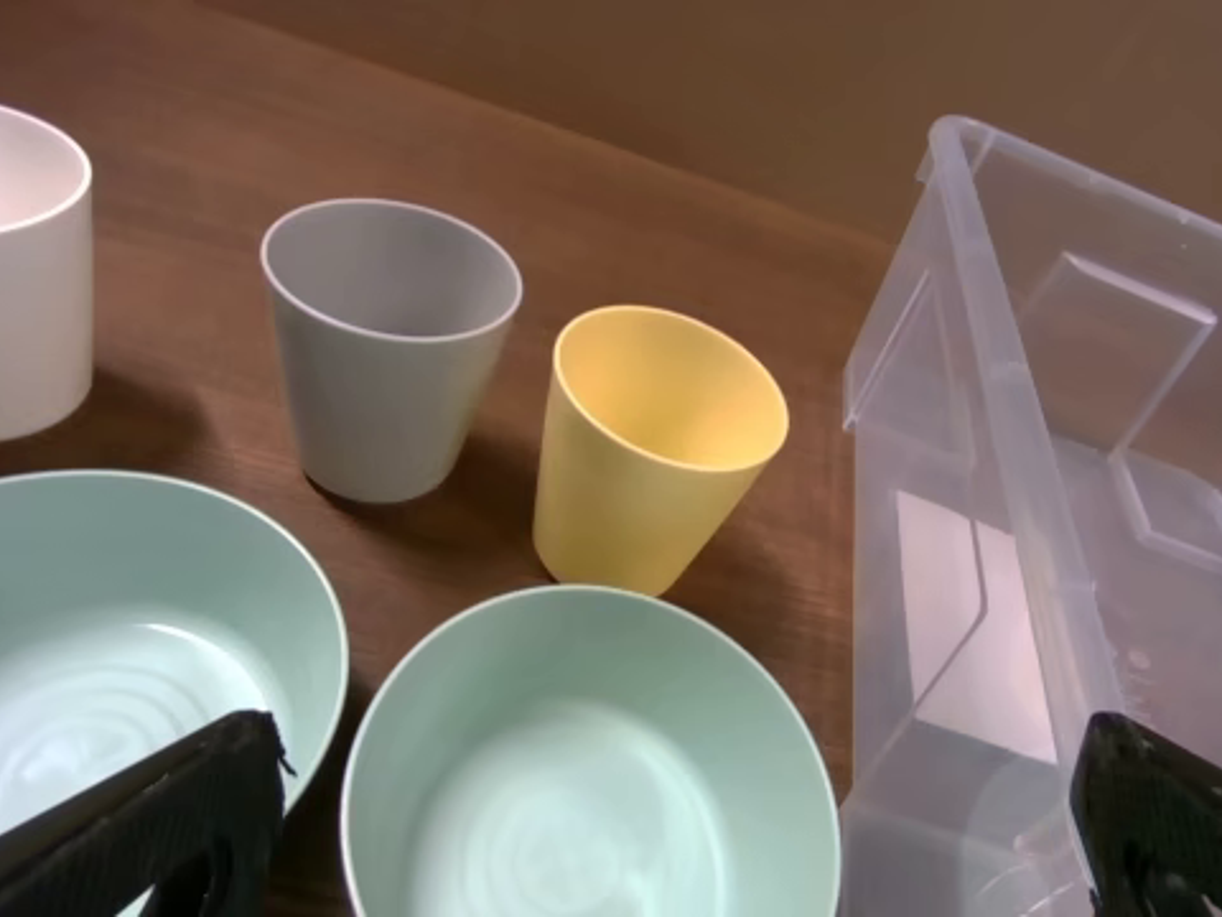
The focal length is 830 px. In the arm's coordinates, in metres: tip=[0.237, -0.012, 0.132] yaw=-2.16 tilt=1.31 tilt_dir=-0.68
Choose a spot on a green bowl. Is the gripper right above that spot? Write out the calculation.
Green bowl: at (589, 780)
Spot straight below the gripper: below the picture
Error right in the picture ≈ 0.020 m
Error up in the picture ≈ 0.069 m
Picture right, in the arm's axes = (cos(yaw), sin(yaw)) = (cos(-2.16), sin(-2.16)) = (-0.556, -0.831)
Picture up, in the arm's axes = (-sin(yaw), cos(yaw)) = (0.831, -0.556)
Move = error right × picture right + error up × picture up = 0.020 × (-0.556, -0.831) + 0.069 × (0.831, -0.556) = (0.046, -0.055) m
Goal = tip + move = (0.237, -0.012) + (0.046, -0.055) = (0.283, -0.067) m
Length of the move = √(0.046² + (-0.055)²) = 0.072 m
Lined up (within 0.02 m)? 0.072 ≥ 0.02, so no
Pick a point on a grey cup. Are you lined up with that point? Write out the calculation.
Grey cup: at (395, 289)
Spot straight below the gripper: below the picture
Error right in the picture ≈ -0.078 m
Error up in the picture ≈ 0.210 m
Picture right, in the arm's axes = (cos(yaw), sin(yaw)) = (cos(-2.16), sin(-2.16)) = (-0.556, -0.831)
Picture up, in the arm's axes = (-sin(yaw), cos(yaw)) = (0.831, -0.556)
Move = error right × picture right + error up × picture up = -0.078 × (-0.556, -0.831) + 0.210 × (0.831, -0.556) = (0.218, -0.052) m
Goal = tip + move = (0.237, -0.012) + (0.218, -0.052) = (0.455, -0.064) m
Length of the move = √(0.218² + (-0.052)²) = 0.224 m
Lined up (within 0.02 m)? 0.224 ≥ 0.02, so no
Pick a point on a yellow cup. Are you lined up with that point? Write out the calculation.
Yellow cup: at (668, 416)
Spot straight below the gripper: below the picture
Error right in the picture ≈ 0.026 m
Error up in the picture ≈ 0.186 m
Picture right, in the arm's axes = (cos(yaw), sin(yaw)) = (cos(-2.16), sin(-2.16)) = (-0.556, -0.831)
Picture up, in the arm's axes = (-sin(yaw), cos(yaw)) = (0.831, -0.556)
Move = error right × picture right + error up × picture up = 0.026 × (-0.556, -0.831) + 0.186 × (0.831, -0.556) = (0.140, -0.125) m
Goal = tip + move = (0.237, -0.012) + (0.140, -0.125) = (0.377, -0.137) m
Length of the move = √(0.140² + (-0.125)²) = 0.188 m
Lined up (within 0.02 m)? 0.188 ≥ 0.02, so no
